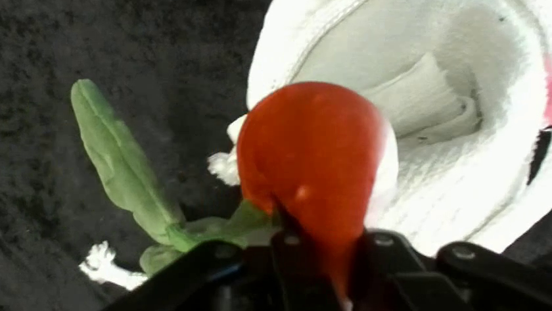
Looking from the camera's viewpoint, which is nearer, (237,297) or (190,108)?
(237,297)

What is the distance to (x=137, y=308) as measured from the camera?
0.097 meters

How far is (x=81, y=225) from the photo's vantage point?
36.4cm

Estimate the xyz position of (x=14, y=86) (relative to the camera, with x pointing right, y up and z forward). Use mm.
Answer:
(-196, 52, 343)

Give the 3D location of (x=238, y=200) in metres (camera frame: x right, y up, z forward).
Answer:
(-0.028, -0.033, 0.353)

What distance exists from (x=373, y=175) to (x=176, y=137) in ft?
0.722

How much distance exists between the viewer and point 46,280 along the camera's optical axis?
375mm

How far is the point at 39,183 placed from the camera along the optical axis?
0.358 m

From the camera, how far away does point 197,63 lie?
334 mm

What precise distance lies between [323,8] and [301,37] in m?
0.021

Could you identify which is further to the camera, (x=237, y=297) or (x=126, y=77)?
(x=126, y=77)

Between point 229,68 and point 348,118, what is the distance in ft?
0.629

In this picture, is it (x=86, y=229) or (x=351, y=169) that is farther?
(x=86, y=229)

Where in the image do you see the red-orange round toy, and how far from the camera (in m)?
(313, 146), 0.153 m

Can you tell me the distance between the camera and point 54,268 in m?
0.372

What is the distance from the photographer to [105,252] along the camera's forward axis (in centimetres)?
36.7

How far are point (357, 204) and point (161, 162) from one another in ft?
0.761

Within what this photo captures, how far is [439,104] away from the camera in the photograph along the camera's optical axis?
248 millimetres
